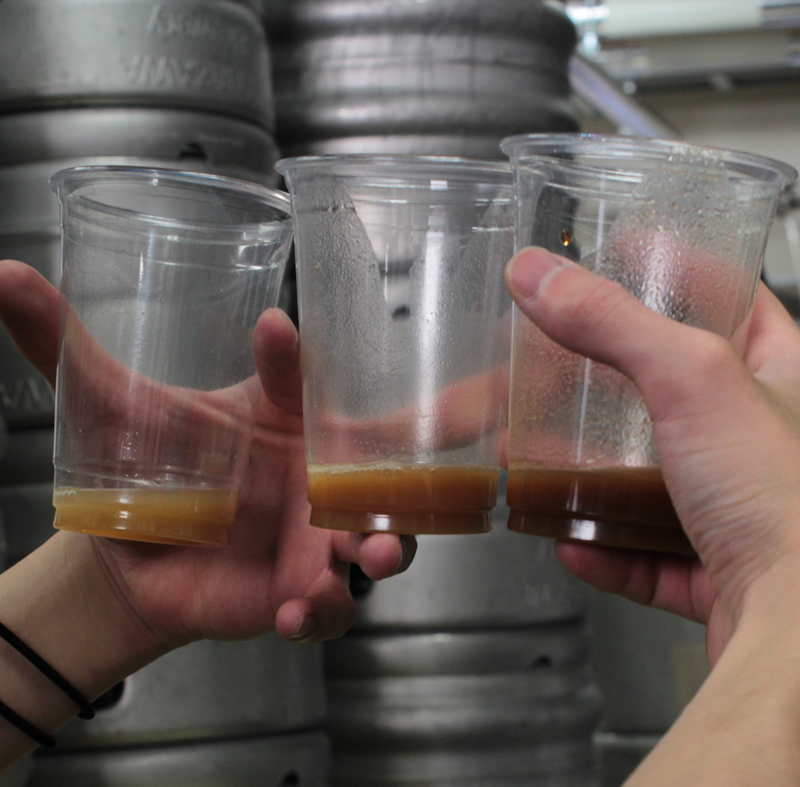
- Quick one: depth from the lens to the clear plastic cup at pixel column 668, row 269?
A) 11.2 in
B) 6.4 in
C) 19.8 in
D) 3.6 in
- C) 19.8 in
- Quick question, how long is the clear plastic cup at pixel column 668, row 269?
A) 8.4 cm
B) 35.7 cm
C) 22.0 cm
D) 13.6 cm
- D) 13.6 cm
